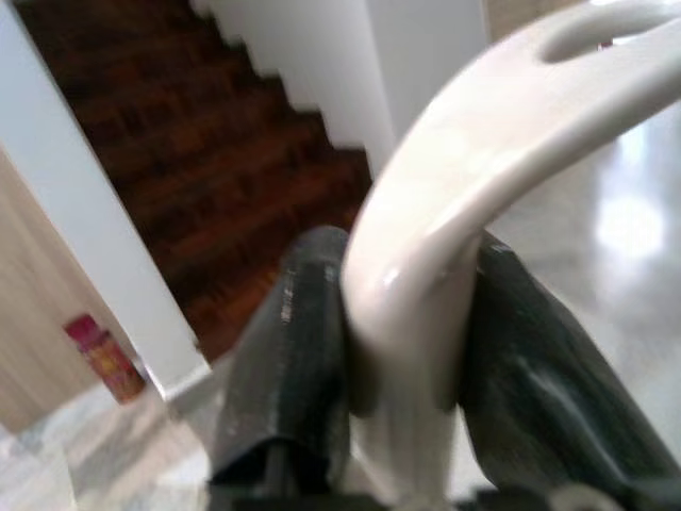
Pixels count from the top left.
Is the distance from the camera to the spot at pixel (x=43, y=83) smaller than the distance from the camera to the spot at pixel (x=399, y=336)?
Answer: no
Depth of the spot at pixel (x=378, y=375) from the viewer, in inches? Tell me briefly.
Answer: The depth is 2.6 inches.
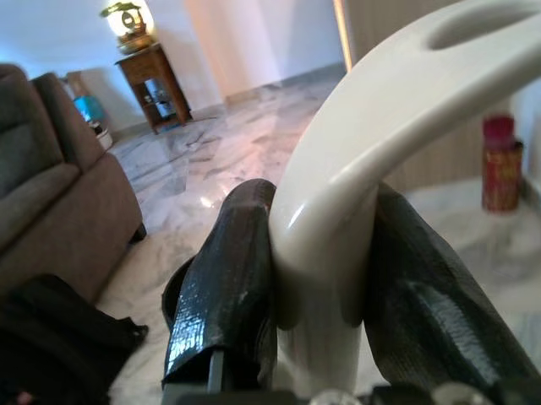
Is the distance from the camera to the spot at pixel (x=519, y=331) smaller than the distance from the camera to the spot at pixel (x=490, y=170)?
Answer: yes
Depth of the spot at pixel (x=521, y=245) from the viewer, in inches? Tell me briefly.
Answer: The depth is 39.1 inches.
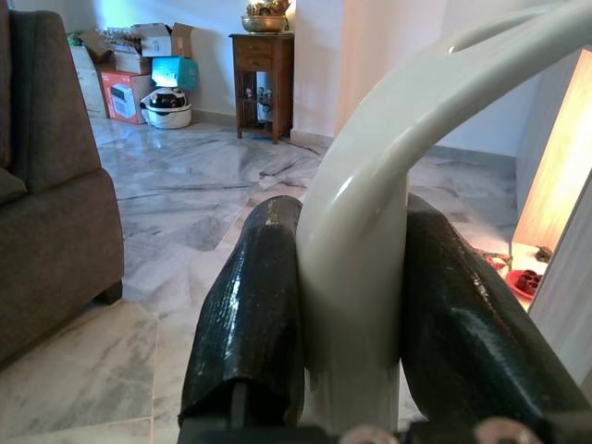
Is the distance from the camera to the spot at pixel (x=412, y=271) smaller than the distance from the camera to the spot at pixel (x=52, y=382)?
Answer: yes
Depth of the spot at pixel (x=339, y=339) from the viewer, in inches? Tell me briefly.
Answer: The depth is 2.7 inches.
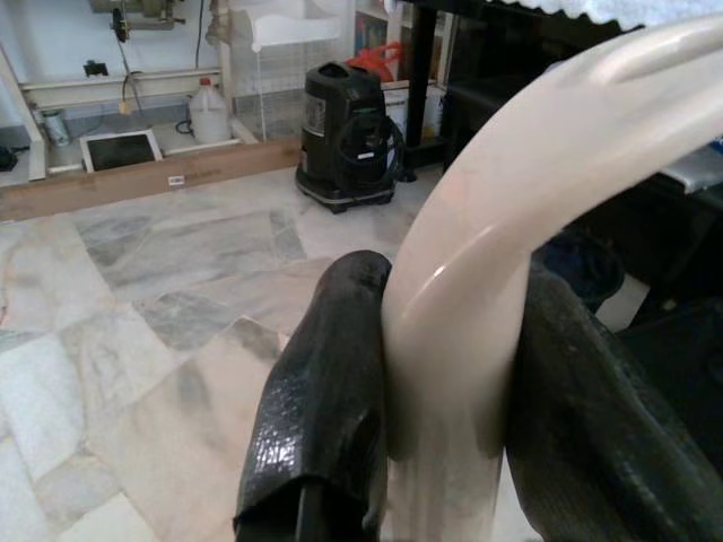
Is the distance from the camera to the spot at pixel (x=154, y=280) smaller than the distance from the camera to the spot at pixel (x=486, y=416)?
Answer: no
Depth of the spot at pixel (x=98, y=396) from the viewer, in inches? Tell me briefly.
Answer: The depth is 36.9 inches.
